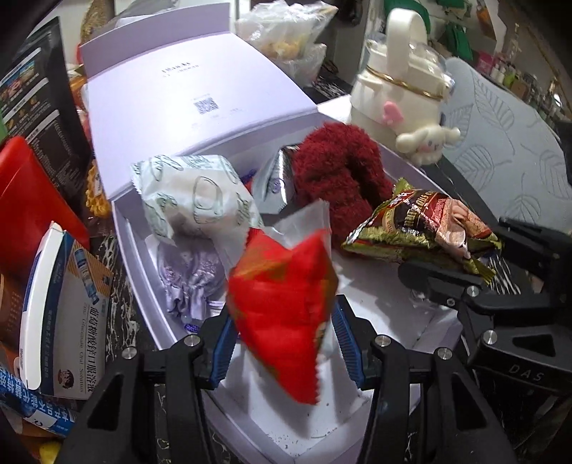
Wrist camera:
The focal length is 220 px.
[INFO] far object the open lavender gift box near (x=121, y=228) vs pixel (x=438, y=129): Pixel (x=438, y=129)
[INFO] lens-to-silver foil pack near (x=279, y=178) distance: 0.152 m
[INFO] pixel (x=396, y=333) camera depth: 0.138 m
[INFO] sensor-to-pixel (x=407, y=212) distance: 0.106 m
[INFO] lens-to-pixel (x=270, y=69) distance: 0.203 m
[INFO] pixel (x=153, y=115) z distance from camera: 0.149 m
[INFO] real distance the silver foil pack near (x=279, y=178) to the open lavender gift box near (x=121, y=228): 0.119 m
[INFO] measured depth of pixel (x=105, y=205): 0.161 m
